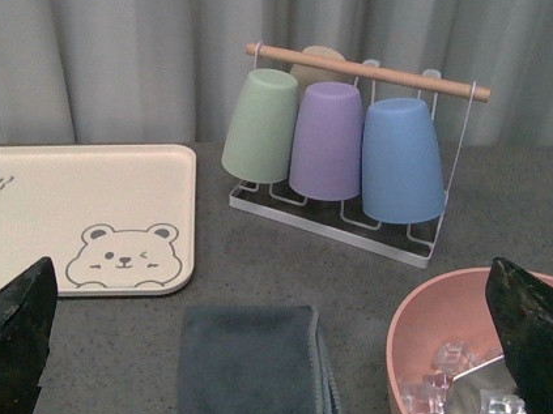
Which way, up or down in the wrist camera picture, should the jaws move so they point straight at the folded grey cloth @ (256, 375)? Reply in plain English.
=> Go down to aim at the folded grey cloth @ (256, 375).
Give me the range from the camera to the folded grey cloth @ (256, 375). Measure in millimetres. Reply in plain English.
=> Its depth is about 415 millimeters.
